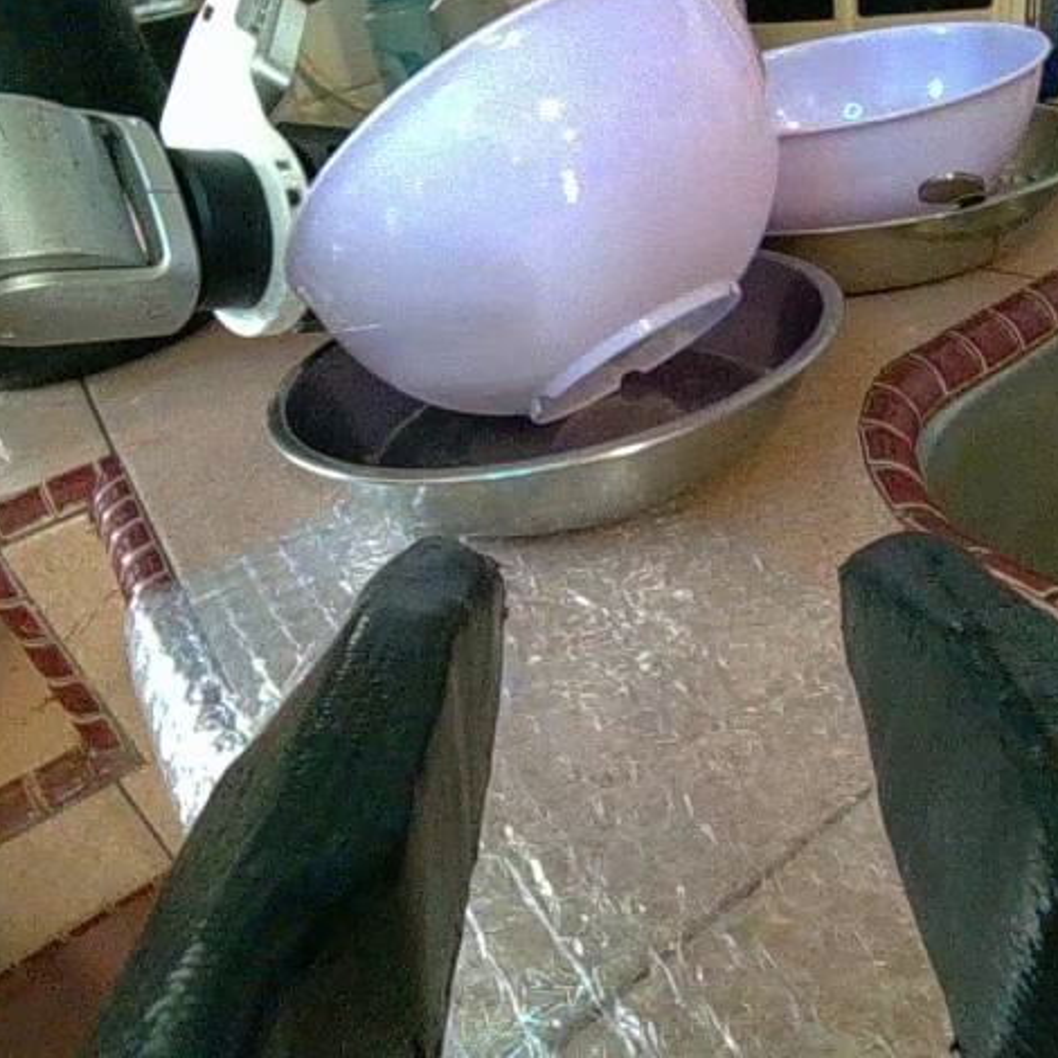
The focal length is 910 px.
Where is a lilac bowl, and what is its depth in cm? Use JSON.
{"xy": [541, 219], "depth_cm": 20.2}
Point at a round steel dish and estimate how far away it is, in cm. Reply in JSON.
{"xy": [626, 462], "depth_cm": 20.1}
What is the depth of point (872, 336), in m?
0.296
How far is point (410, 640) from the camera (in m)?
0.074
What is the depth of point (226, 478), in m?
0.311
